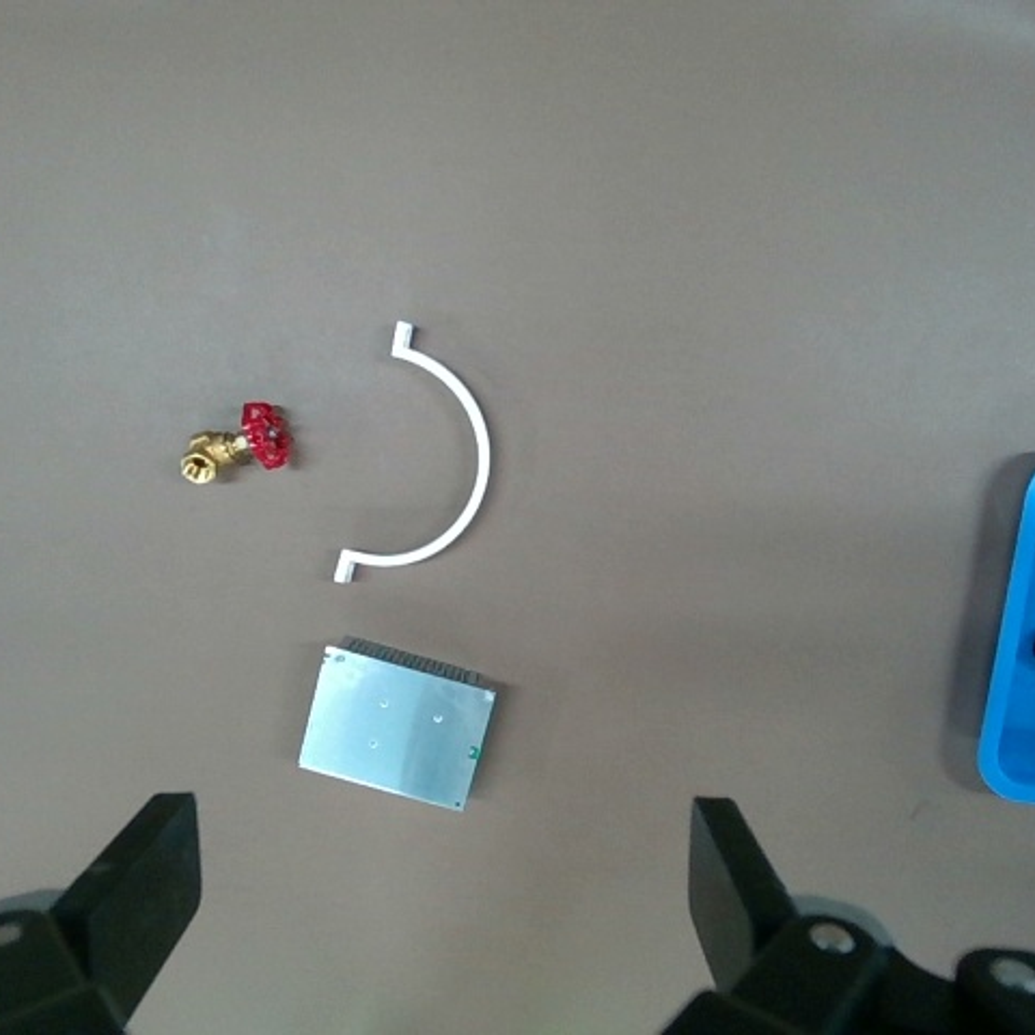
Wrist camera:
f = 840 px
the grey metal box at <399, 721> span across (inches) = 5
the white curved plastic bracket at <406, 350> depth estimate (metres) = 0.61
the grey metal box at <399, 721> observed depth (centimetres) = 62
